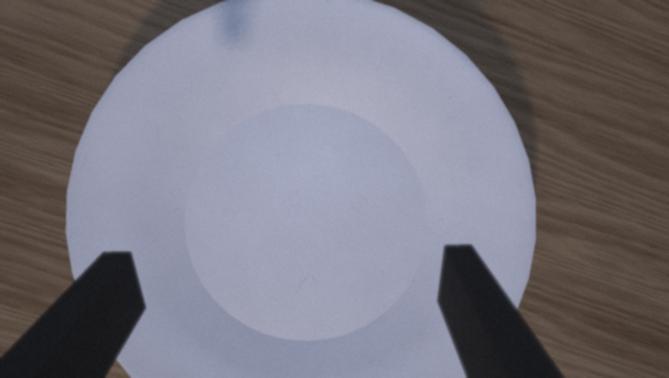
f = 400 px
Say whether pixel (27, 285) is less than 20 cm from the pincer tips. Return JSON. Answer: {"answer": true}
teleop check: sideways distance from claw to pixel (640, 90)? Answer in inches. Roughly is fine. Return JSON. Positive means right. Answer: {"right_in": 6}
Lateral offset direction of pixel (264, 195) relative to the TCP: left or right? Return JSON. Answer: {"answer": "left"}
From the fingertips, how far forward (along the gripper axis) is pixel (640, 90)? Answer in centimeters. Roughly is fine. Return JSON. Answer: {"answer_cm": 10}
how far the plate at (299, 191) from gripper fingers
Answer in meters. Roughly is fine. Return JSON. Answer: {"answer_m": 0.08}
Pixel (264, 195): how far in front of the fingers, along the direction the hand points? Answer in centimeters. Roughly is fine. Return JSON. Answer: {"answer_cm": 8}
